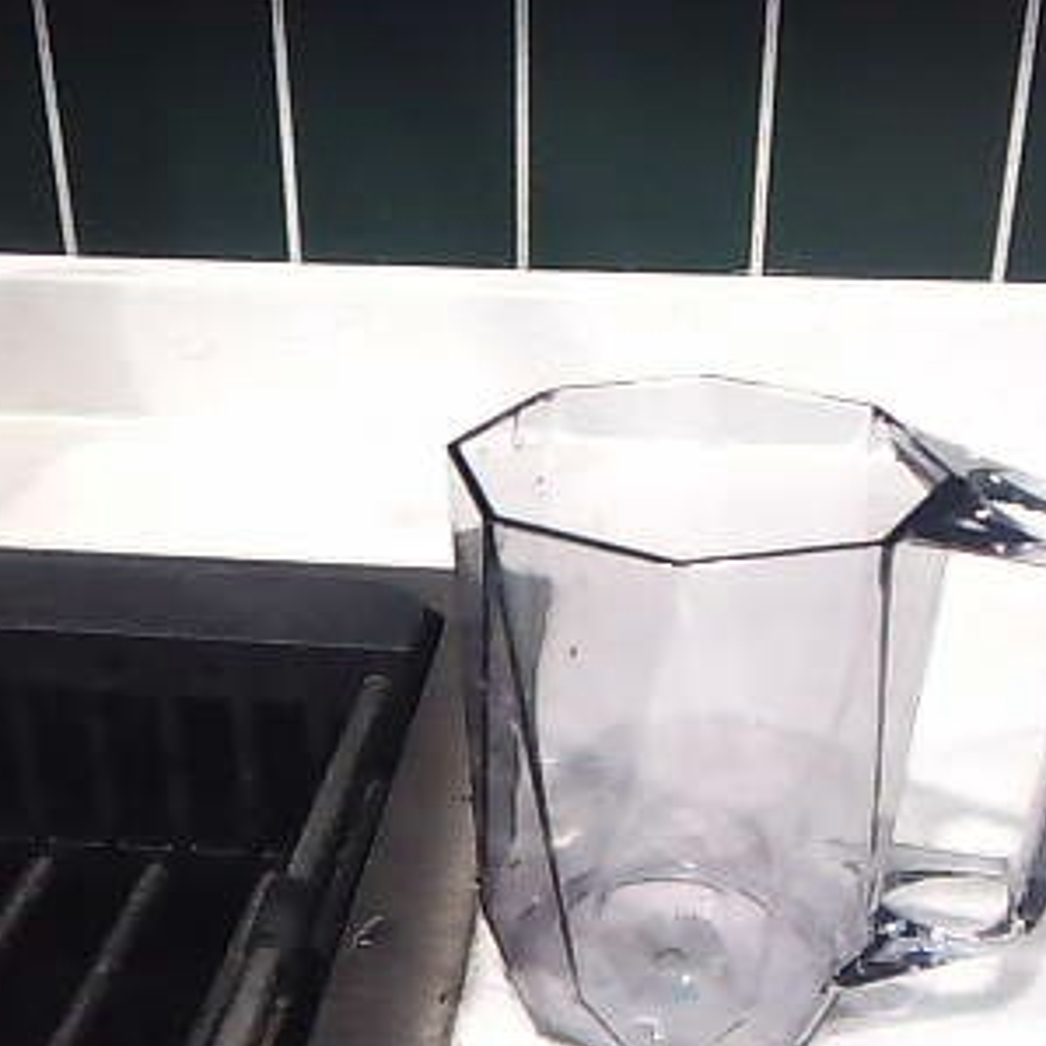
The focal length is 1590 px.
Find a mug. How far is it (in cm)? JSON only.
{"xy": [795, 645], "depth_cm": 22.7}
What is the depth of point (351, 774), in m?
0.362
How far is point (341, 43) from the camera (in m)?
0.507
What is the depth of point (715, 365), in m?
0.525
